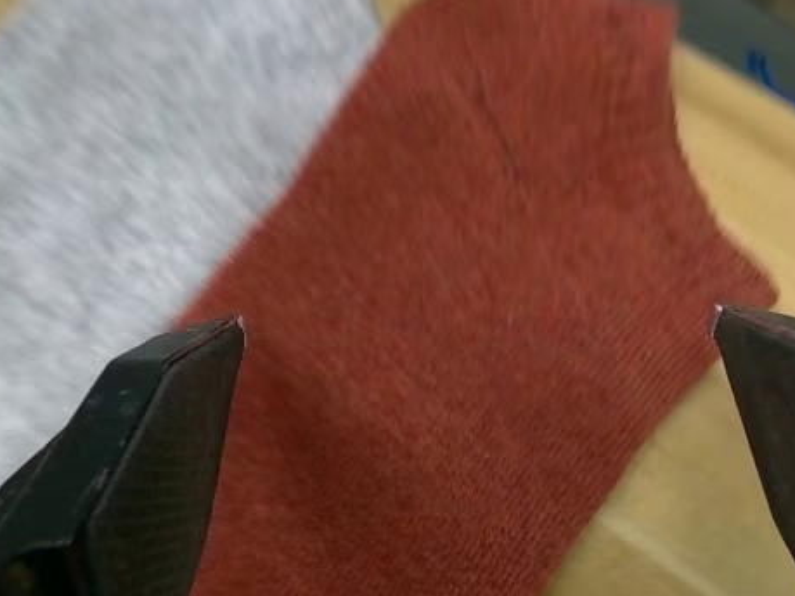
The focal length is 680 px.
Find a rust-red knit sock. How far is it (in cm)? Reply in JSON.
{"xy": [485, 276], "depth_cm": 13.0}
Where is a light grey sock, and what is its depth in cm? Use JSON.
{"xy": [66, 184], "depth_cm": 13.4}
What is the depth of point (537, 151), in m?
0.14
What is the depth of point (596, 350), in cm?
12.6
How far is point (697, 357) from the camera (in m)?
0.13
